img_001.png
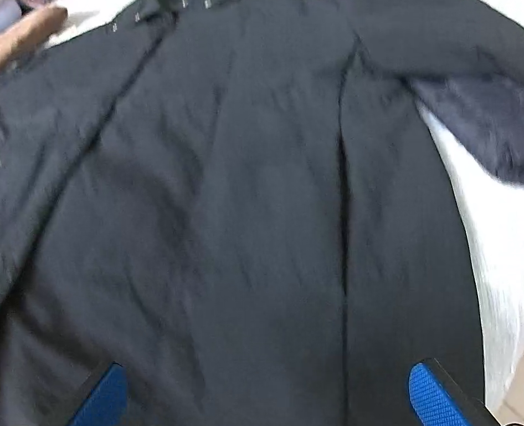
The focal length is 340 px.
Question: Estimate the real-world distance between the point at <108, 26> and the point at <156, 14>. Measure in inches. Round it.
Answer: 4 inches.

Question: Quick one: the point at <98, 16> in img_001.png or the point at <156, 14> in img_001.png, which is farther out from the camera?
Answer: The point at <98, 16> in img_001.png.

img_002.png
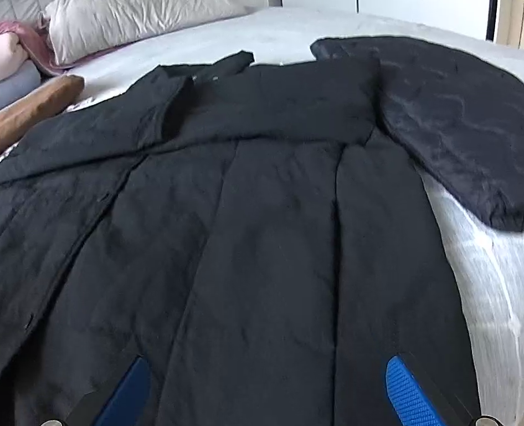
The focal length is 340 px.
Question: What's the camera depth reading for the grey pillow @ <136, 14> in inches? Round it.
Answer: 48 inches.

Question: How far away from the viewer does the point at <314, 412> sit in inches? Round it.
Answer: 6 inches.

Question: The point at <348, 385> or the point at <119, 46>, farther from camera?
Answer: The point at <119, 46>.

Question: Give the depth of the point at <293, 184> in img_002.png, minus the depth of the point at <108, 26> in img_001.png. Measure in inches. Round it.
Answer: -8 inches.

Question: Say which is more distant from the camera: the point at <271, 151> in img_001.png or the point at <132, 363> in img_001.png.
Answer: The point at <271, 151> in img_001.png.

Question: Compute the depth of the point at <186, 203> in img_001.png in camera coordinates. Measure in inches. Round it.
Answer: 9 inches.

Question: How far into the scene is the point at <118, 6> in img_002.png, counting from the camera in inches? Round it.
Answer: 46 inches.

